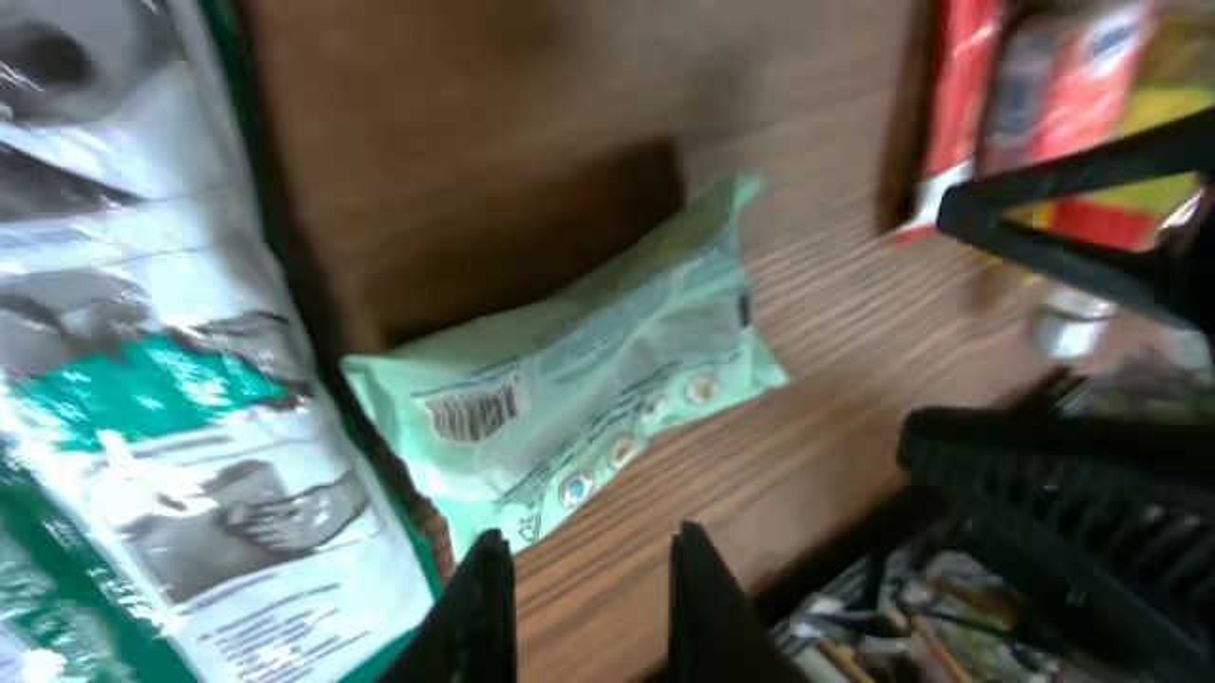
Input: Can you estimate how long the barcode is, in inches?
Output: 0.8 inches
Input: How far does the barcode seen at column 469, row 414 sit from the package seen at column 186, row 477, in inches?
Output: 2.4 inches
